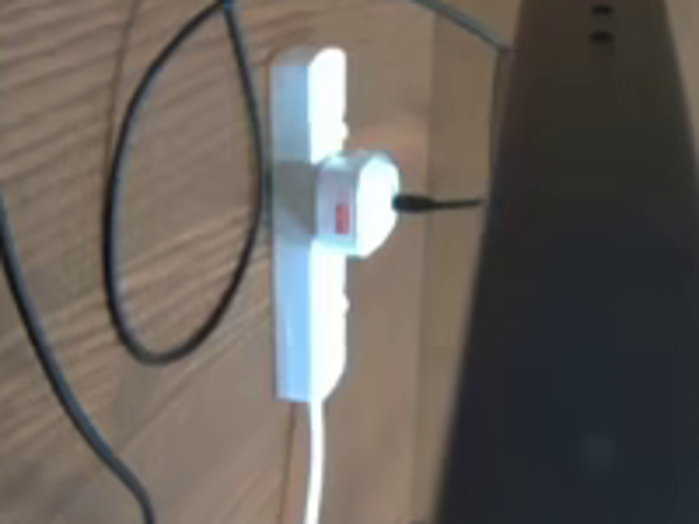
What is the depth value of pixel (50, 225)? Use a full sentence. The image puts pixel (50, 225) at a depth of 43.3 cm.
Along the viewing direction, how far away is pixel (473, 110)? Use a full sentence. Seen from the camera, pixel (473, 110) lies at a depth of 94.9 cm.
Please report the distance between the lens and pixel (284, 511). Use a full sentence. Along the camera's viewing axis, pixel (284, 511) is 71.5 cm out.
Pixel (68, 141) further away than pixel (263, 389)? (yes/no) no
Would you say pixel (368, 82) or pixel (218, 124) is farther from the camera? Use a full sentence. In terms of distance to the camera, between pixel (368, 82) and pixel (218, 124) the larger belongs to pixel (368, 82).
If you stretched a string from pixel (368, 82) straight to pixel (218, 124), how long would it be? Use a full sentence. The distance from pixel (368, 82) to pixel (218, 124) is 23.6 cm.
